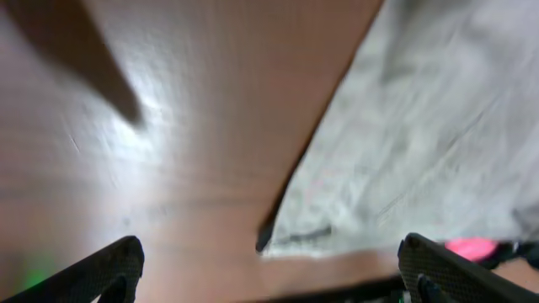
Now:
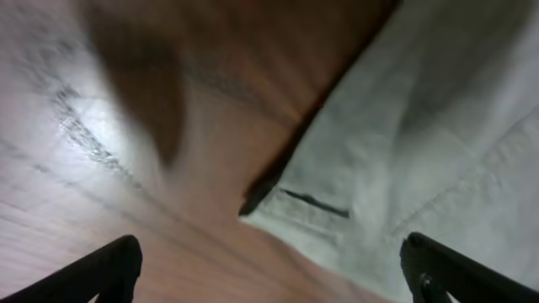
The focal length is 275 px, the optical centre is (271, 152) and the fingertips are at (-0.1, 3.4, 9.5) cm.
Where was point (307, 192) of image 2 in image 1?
[293, 233]
